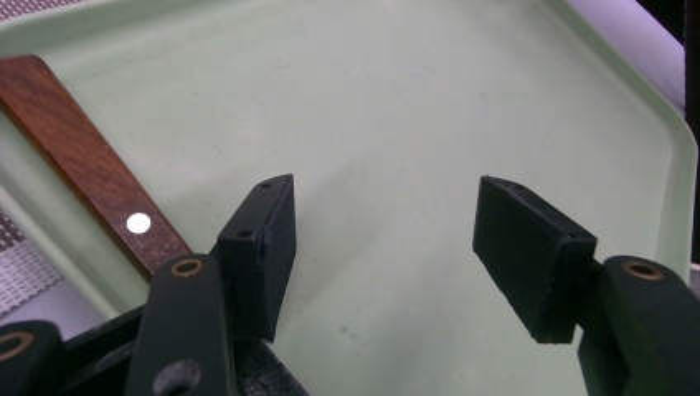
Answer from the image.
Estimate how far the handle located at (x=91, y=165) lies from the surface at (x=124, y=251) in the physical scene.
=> approximately 2.6 cm
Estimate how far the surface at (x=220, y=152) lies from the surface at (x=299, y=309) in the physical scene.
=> approximately 6.2 cm
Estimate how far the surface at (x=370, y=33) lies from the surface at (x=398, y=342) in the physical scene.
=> approximately 15.5 cm
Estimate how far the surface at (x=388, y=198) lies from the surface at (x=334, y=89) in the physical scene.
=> approximately 5.7 cm
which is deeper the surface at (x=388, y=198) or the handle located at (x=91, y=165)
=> the surface at (x=388, y=198)
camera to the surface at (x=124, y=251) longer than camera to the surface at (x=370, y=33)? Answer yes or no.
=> no
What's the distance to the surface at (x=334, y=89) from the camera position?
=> approximately 16.5 cm
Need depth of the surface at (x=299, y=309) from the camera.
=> approximately 11.7 cm
